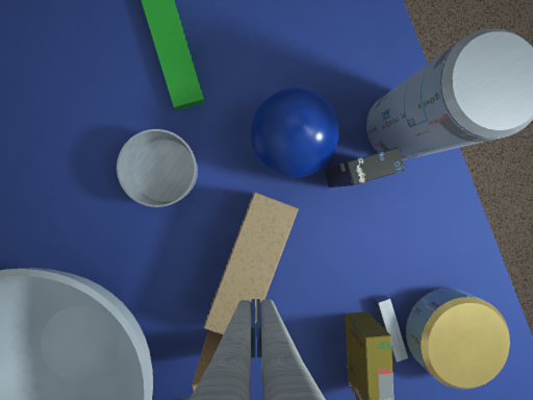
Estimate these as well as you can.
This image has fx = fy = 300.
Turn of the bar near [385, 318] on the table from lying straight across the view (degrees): 72 degrees
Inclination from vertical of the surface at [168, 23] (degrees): 90 degrees
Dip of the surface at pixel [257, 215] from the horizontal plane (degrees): 0 degrees
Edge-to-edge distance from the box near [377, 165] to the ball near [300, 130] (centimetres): 0.7 cm
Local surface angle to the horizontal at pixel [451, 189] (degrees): 0 degrees
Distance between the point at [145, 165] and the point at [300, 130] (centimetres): 15.0 cm
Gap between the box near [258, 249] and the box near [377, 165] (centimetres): 4.1 cm
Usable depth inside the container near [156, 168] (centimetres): 2.4 cm
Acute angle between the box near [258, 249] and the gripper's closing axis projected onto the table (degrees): 69 degrees
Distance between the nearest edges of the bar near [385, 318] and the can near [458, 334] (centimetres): 0.6 cm
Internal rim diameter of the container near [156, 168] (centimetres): 6.3 cm
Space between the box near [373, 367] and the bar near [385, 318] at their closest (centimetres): 1.0 cm
